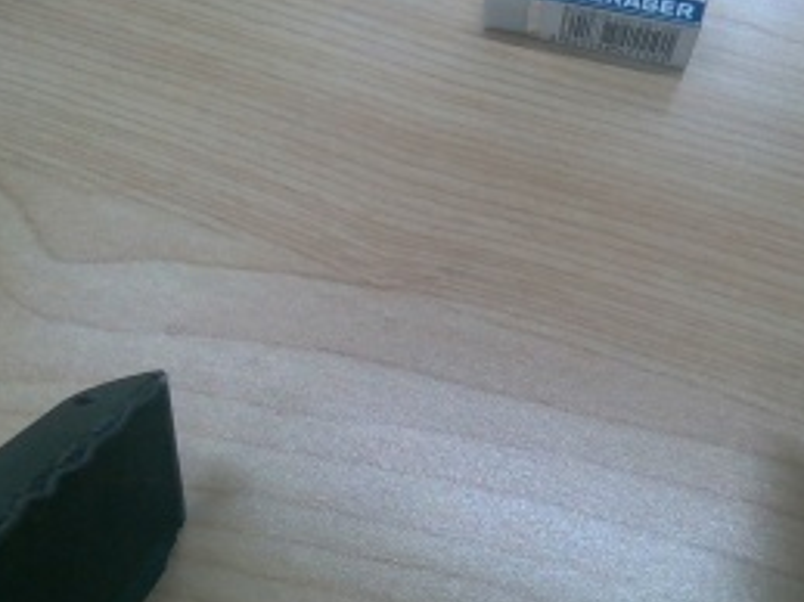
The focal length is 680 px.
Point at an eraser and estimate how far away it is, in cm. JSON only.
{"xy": [597, 17], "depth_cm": 13.2}
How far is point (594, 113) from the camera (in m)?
0.131
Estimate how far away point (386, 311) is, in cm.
11.1
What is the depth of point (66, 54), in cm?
14.0
